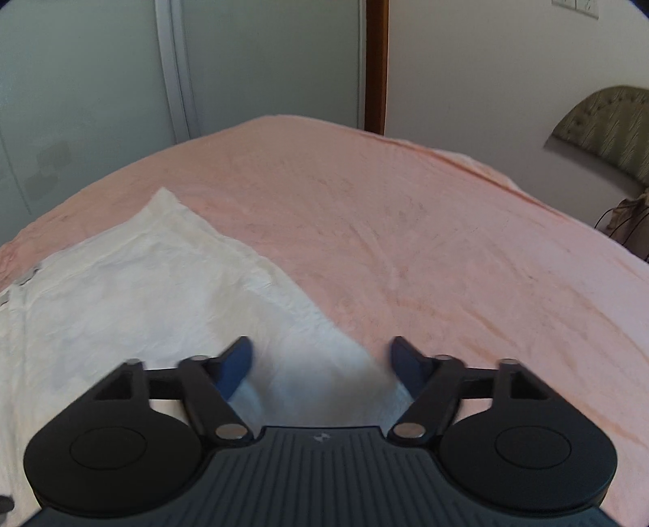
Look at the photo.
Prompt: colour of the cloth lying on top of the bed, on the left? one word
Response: White

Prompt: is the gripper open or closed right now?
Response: open

Prompt: Say the depth of pixel (237, 138). In meters, please.
Response: 0.448 m.

Prompt: How far back from the lens is the pink bedspread at (406, 223), in meters?
Response: 0.278 m.

Prompt: Give me the direct distance from the wardrobe doors at (263, 61) to the pink bedspread at (406, 223). In meters, please.
Response: 0.865 m.

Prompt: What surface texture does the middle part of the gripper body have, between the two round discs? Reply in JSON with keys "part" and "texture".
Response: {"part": "middle of gripper body", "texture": "ridged"}

